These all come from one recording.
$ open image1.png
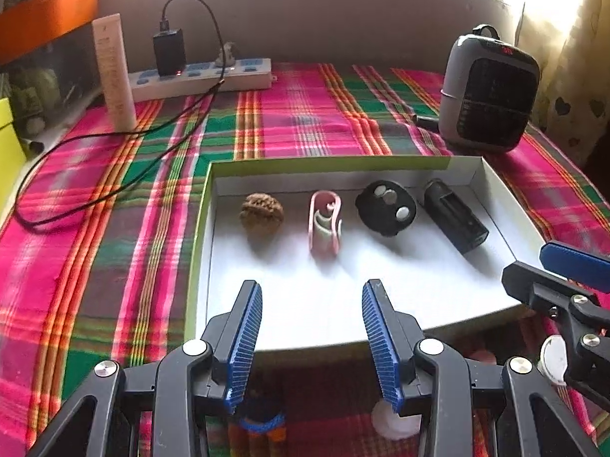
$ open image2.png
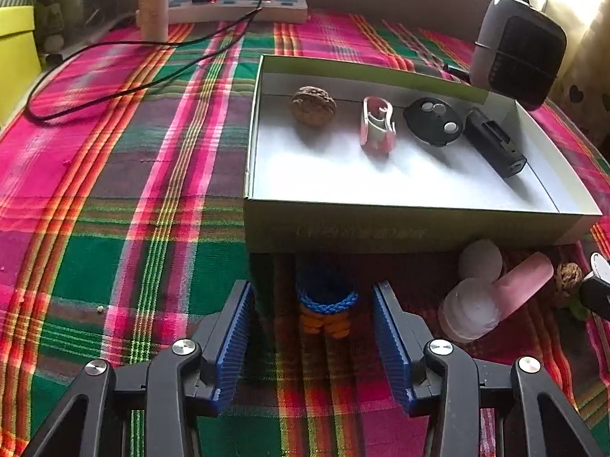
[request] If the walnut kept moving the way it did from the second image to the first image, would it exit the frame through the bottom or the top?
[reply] The bottom
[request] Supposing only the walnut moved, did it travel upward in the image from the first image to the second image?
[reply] Yes
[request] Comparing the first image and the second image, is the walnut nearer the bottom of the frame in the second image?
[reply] No
